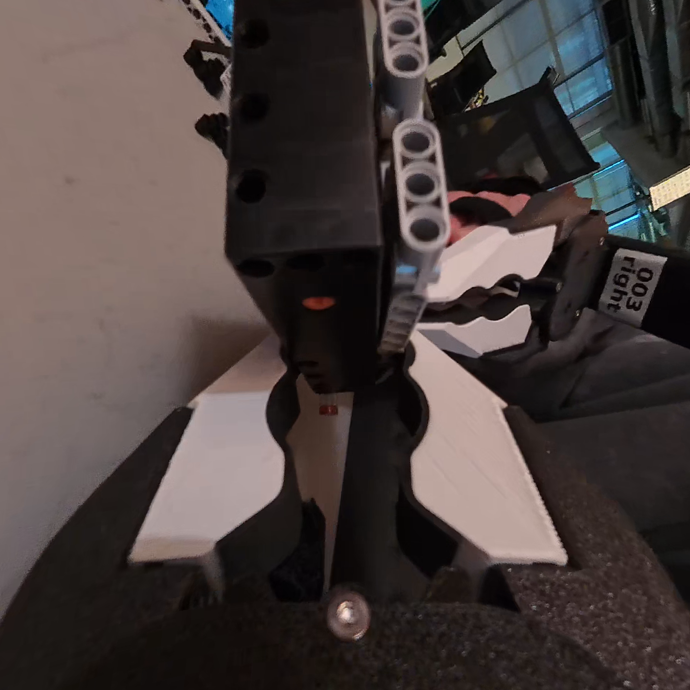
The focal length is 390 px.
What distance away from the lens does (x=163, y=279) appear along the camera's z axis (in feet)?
0.530

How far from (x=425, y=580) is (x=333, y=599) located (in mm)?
166

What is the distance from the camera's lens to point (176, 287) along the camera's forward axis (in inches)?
6.51

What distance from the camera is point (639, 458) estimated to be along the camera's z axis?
0.937ft

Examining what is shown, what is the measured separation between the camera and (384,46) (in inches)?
2.70

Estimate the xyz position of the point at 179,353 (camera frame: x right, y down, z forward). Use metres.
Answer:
(-0.064, 0.004, 0.155)

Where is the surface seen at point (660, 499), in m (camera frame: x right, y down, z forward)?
(0.215, 0.106, 0.258)

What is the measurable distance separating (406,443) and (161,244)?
0.163 meters

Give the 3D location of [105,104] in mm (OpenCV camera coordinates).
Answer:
(-100, -100, 172)

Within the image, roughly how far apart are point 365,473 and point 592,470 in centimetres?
20.4

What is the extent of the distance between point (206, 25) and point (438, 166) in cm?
27.6

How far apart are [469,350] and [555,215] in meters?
0.077

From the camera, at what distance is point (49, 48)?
15.9cm

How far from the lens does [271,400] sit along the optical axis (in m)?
0.095

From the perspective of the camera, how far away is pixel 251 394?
96 millimetres

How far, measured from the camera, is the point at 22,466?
10.3 centimetres

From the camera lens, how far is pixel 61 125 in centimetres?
15.1
